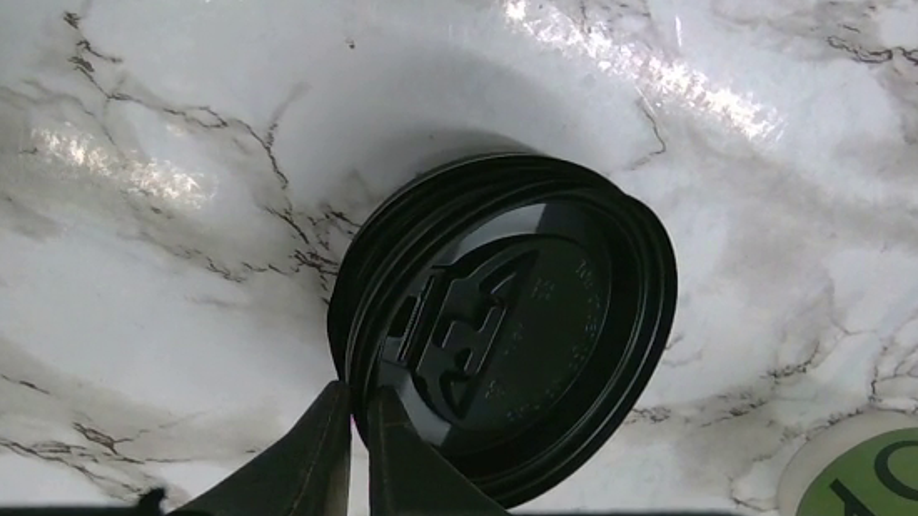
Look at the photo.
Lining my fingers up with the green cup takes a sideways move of 16 cm right.
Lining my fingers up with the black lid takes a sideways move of 4 cm right.
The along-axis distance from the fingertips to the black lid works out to 3 cm.
